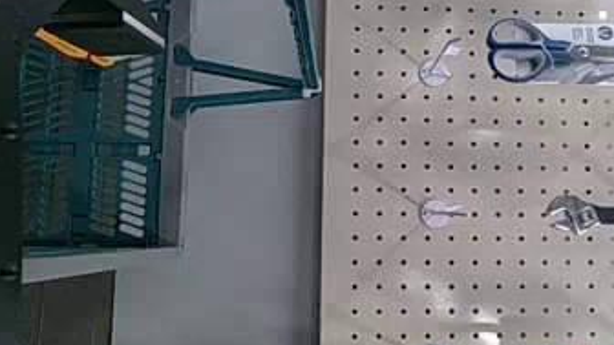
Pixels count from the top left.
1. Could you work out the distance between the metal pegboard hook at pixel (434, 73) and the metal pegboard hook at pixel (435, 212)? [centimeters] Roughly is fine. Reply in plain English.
That's roughly 17 cm.
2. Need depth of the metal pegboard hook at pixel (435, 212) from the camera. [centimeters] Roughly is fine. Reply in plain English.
It's roughly 48 cm from the lens.
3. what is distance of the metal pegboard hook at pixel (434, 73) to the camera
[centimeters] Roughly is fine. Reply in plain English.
I'd estimate 49 cm.
